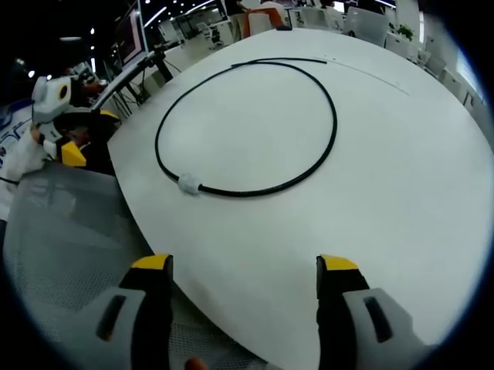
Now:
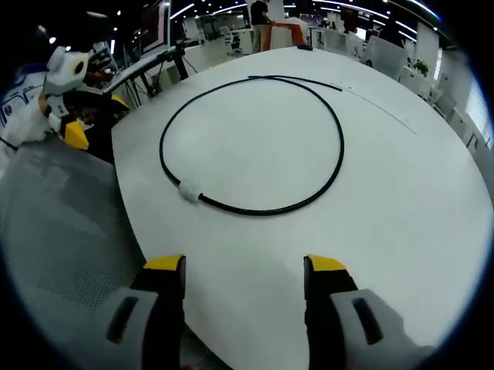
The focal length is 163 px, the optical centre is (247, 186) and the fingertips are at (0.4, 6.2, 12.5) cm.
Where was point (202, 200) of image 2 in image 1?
[202, 190]
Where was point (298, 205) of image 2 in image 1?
[297, 179]
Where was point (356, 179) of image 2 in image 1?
[352, 147]
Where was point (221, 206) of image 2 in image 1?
[222, 192]
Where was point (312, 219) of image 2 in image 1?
[312, 193]
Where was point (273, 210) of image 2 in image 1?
[273, 188]
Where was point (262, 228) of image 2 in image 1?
[264, 208]
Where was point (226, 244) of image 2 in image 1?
[231, 230]
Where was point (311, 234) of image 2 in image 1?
[314, 208]
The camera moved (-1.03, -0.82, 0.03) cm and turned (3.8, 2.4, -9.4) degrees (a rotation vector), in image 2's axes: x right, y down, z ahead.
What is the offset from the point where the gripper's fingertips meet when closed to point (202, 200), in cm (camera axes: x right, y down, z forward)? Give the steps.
In image 1: (202, 190)
Lens distortion: small
Without the rotation = (202, 190) rotated by (-3.8, -2.4, 9.4) degrees = (194, 193)
Shift in x = 194 - 202 = -8 px, too small to triangulate
Depth by eye ≈ 19.7 cm
Right of the camera = (x - centre x) · depth / focal length = (202 - 247) · 19.7 / 163 = -5.4 cm
Down from the camera = (y - centre y) · depth / focal length = (200 - 186) · 19.7 / 163 = 1.7 cm
Offset = (right, down, depth) - fingertips = (-5.4, 1.7, 19.7) - (0.4, 6.2, 12.5) = (-5.8, -4.5, 7.2) cm
Between the fingers? no
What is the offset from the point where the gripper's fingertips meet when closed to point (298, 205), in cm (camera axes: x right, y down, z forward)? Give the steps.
In image 1: (297, 179)
Lens distortion: small
Without the rotation = (297, 179) rotated by (-3.8, -2.4, 9.4) degrees = (289, 197)
Shift in x = 289 - 298 = -9 px, too small to triangulate
Depth by eye ≈ 18.0 cm
Right of the camera ≈ 5.9 cm
Down from the camera ≈ 2.2 cm
Offset = (right, down, depth) - fingertips = (5.9, 2.2, 18.0) - (0.4, 6.2, 12.5) = (5.5, -4.0, 5.5) cm
Between the fingers? no
